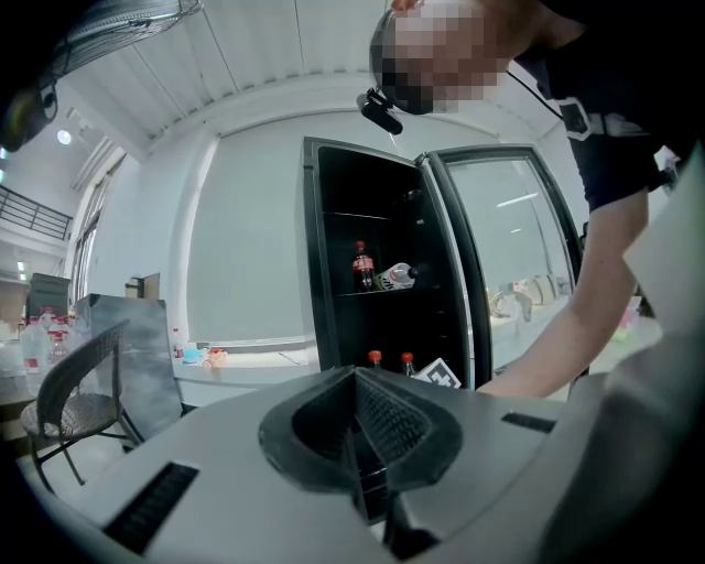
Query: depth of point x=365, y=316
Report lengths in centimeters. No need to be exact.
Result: Approximately 58 cm
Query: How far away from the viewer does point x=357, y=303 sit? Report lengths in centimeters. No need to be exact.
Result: Approximately 59 cm
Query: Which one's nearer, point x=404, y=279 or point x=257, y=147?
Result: Point x=404, y=279
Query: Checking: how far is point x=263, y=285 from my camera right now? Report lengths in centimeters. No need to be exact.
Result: Approximately 106 cm
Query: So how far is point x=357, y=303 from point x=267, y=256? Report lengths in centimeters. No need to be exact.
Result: Approximately 83 cm
